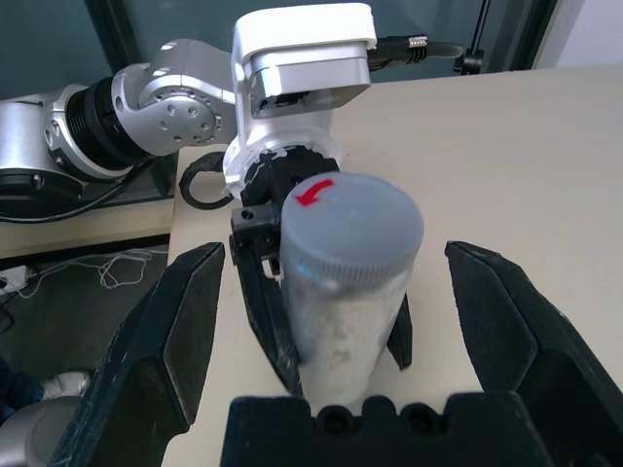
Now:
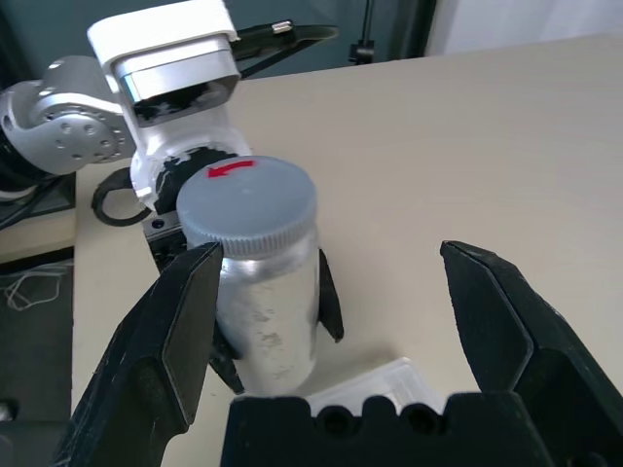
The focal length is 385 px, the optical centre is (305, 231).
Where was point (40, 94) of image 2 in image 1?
[154, 75]
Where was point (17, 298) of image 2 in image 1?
[107, 277]
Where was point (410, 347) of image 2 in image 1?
hidden
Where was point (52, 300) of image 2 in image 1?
[136, 283]
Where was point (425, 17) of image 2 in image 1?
[537, 29]
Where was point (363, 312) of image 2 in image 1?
[451, 337]
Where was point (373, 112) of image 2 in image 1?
[474, 122]
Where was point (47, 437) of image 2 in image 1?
hidden
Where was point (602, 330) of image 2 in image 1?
out of view
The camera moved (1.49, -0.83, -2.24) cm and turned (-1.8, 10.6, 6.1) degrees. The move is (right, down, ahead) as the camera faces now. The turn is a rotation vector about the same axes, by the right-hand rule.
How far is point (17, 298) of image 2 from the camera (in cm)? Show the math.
Same point in image 1: (107, 277)
Lens distortion: small
With the camera's turn undone = (107, 277) rotated by (1.8, -10.6, -6.1) degrees = (14, 297)
Parallax in x = 14 - 17 = -3 px, too small to triangulate
Estimated depth ≈ 110.3 cm
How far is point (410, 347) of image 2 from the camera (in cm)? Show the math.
Same point in image 1: hidden, so can't triangulate
Estimated depth ≈ 34.4 cm
